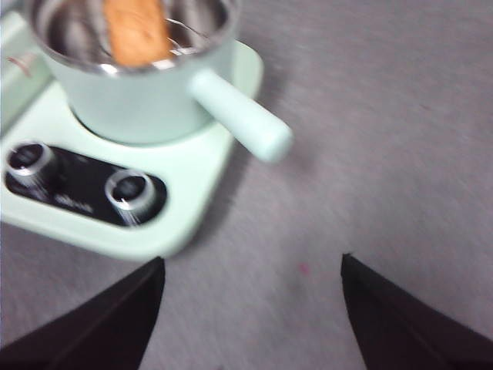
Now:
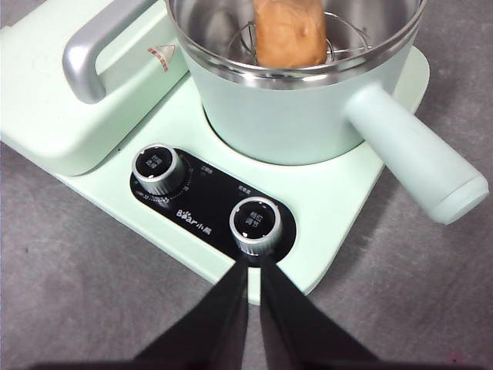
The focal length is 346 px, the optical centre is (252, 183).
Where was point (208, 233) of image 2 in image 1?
[88, 208]
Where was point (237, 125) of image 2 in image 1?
[102, 113]
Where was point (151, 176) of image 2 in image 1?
[25, 169]
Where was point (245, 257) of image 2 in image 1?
[126, 221]
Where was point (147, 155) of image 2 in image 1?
[19, 152]
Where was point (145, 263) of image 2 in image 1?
[32, 257]
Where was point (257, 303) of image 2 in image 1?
[141, 255]
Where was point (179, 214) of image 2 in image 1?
[58, 200]
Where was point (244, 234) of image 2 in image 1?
[121, 200]
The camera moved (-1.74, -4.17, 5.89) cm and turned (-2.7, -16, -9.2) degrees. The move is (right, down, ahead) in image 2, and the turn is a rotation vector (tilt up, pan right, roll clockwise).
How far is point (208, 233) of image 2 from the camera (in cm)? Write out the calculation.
Same point in image 1: (88, 208)
Lens distortion: small
Corrected for the turn = (88, 208) rotated by (2.7, 16, 9.2) degrees = (194, 173)
Parallax in y = 173 - 233 = -60 px
Pixels from centre = 173 - 183 = -10 px
Depth = (focal length * move down - pixels from centre * move ahead) / parallax = (346 * (-4.17) - (-10) * 5.89) / (-60) = (-1442.82 - (-58.9)) / (-60) = -1383.92 / (-60) = 23.1 cm
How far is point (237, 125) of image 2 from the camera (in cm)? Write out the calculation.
Same point in image 1: (102, 113)
Lens distortion: small
Corrected for the turn = (102, 113) rotated by (2.7, 16, 9.2) degrees = (219, 87)
Parallax in y = 87 - 125 = -38 px
Pixels from centre = 87 - 183 = -96 px
Depth = (focal length * move down - pixels from centre * move ahead) / parallax = (346 * (-4.17) - (-96) * 5.89) / (-38) = (-1442.82 - (-565.44)) / (-38) = -877.38 / (-38) = 23.1 cm
